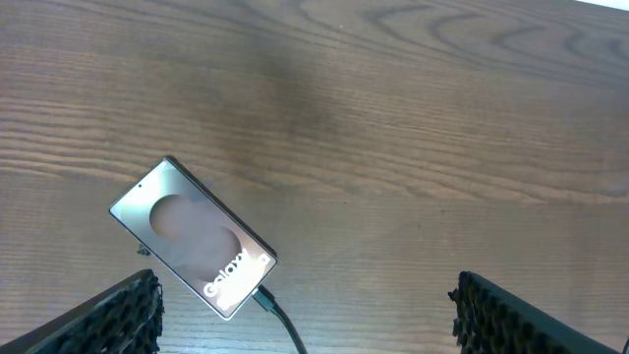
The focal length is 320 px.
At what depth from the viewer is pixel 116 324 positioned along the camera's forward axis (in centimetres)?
7.7

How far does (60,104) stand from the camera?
0.340m

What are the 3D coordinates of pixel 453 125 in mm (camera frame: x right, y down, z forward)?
(186, -71, 434)

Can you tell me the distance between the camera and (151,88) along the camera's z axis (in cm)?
36.4

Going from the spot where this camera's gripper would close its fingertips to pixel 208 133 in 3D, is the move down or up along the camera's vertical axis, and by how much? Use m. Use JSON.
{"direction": "up", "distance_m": 0.084}

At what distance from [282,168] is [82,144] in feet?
0.702

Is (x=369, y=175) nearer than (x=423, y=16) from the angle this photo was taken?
Yes

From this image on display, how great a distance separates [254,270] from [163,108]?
0.684 ft

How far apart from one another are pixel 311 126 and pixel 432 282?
0.238 metres

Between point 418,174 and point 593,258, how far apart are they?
276mm

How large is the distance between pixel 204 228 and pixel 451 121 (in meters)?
0.343

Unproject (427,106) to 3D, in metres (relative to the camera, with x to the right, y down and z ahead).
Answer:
(0.149, -0.096, 0.432)

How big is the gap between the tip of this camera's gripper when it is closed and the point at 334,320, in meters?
0.281

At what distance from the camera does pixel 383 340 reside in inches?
13.89

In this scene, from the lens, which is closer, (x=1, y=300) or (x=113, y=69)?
(x=1, y=300)

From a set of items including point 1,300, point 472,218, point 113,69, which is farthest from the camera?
point 472,218

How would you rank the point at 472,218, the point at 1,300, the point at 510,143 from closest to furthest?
the point at 1,300
the point at 472,218
the point at 510,143

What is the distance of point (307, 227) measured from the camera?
0.364 metres

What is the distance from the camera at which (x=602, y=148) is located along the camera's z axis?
0.480 metres

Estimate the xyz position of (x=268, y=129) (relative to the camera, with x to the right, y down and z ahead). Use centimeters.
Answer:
(-5.8, -5.7, 38.1)

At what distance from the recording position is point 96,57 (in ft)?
1.179

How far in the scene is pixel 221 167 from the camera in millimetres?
360

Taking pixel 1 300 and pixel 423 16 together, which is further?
pixel 423 16

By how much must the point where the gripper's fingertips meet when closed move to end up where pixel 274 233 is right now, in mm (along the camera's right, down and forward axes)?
(-46, 29, 260)

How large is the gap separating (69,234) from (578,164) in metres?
0.651

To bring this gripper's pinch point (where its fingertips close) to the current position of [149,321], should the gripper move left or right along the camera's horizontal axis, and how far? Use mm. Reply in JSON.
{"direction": "left", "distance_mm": 48}

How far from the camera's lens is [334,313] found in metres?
0.349
